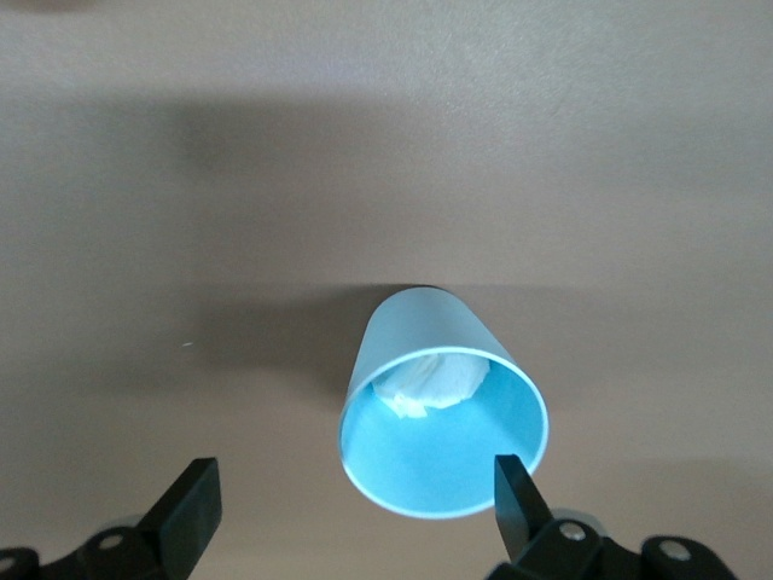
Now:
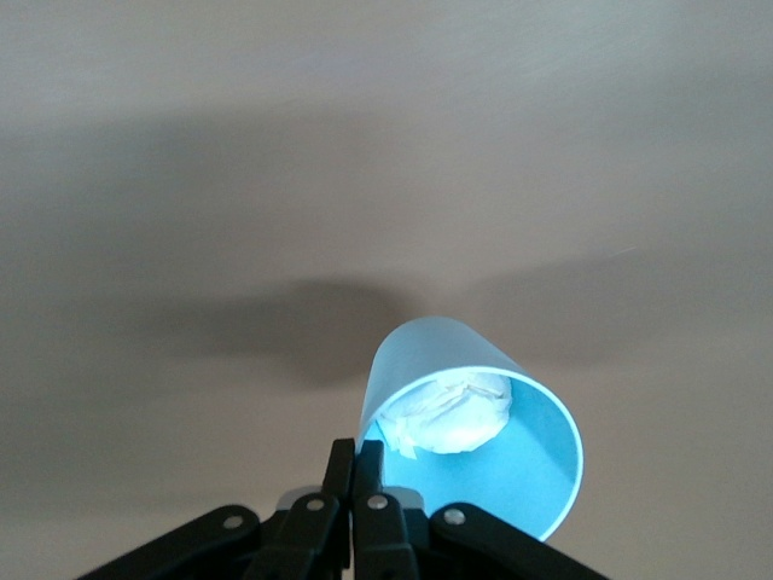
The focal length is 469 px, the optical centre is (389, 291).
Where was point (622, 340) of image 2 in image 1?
[207, 443]
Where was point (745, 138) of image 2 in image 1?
[286, 239]
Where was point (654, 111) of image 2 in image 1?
[169, 201]
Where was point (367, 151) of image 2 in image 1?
out of view
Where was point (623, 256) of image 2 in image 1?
[180, 355]
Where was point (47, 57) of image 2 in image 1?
out of view
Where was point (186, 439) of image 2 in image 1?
out of view
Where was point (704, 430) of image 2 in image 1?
[333, 543]
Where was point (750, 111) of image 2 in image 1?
[283, 211]
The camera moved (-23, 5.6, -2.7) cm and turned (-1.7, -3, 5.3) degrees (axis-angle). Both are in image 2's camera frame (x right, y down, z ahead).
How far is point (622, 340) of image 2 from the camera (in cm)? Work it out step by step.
Same point in image 1: (207, 443)
Lens distortion: small
Without the rotation = (207, 443) rotated by (1.7, 3, -5.3) degrees = (250, 440)
Shift in x = 250 - 622 = -372 px
Pixels from centre = 250 - 389 = -139 px
Depth = (focal length × move right - pixels from centre × move ahead) / shift = (469 × (-23) - (-139) × (-2.7)) / (-372) = (-10787 - 375.3) / (-372) = -11162.3 / (-372) = 30.0 cm
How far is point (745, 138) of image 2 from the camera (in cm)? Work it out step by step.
Same point in image 1: (286, 239)
Lens distortion: small
Without the rotation = (286, 239) rotated by (1.7, 3, -5.3) degrees = (306, 234)
Shift in x = 306 - 745 = -439 px
Pixels from centre = 306 - 389 = -83 px
Depth = (focal length × move right - pixels from centre × move ahead) / shift = (469 × (-23) - (-83) × (-2.7)) / (-439) = (-10787 - 224.1) / (-439) = -11011.1 / (-439) = 25.1 cm
